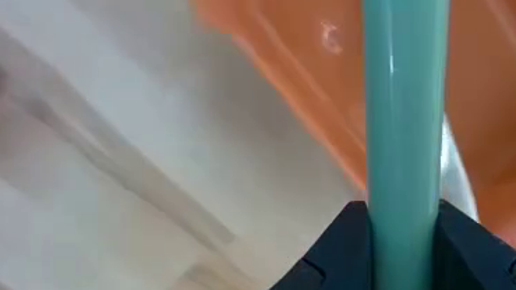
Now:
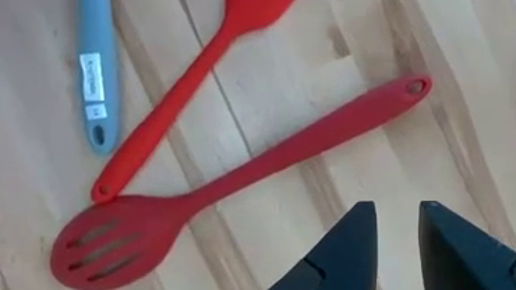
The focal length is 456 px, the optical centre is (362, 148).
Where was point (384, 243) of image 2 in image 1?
[48, 283]
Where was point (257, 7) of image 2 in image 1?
out of view
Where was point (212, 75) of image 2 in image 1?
out of view
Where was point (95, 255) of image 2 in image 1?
out of view
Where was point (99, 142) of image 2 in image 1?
out of view
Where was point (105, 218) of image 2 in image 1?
out of view
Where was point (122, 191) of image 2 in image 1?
out of view
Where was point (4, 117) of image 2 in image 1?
out of view
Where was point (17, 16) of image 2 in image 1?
out of view
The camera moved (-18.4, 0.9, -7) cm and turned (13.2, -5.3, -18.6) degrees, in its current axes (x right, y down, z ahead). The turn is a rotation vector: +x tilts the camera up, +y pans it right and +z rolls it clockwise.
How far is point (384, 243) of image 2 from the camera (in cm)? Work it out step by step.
Same point in image 1: (48, 283)
Lens distortion: small
With the camera's turn undone = (48, 283) rotated by (-13.2, 5.3, 18.6) degrees = (44, 286)
Parallax in x = 44 - 384 = -340 px
Pixels from centre = 44 - 362 = -318 px
Depth = (focal length * move right - pixels from centre * move ahead) / parallax = (456 * (-18.4) - (-318) * (-7)) / (-340) = (-8390.4 - 2226) / (-340) = -10616.4 / (-340) = 31.2 cm
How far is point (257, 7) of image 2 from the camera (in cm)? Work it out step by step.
Same point in image 1: out of view, so can't triangulate
Depth by eye: about 28.9 cm
